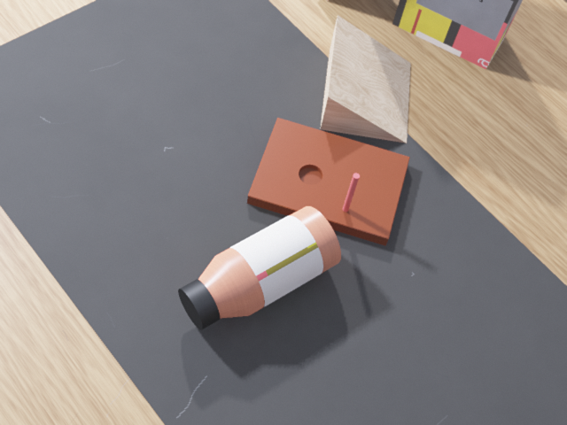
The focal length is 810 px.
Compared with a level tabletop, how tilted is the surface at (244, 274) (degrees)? 15
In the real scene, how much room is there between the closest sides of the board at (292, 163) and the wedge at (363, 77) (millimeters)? 9
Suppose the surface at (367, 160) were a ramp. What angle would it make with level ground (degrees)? 0
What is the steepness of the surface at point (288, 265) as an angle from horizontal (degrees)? 37
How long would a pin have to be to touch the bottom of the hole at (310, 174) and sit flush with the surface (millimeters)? 5
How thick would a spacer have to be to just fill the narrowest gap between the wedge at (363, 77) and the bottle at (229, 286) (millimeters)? 90
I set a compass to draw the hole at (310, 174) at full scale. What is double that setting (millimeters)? 18
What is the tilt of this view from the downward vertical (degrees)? 31
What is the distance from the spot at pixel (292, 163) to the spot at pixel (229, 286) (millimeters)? 128
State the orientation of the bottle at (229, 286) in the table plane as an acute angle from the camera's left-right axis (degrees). 35
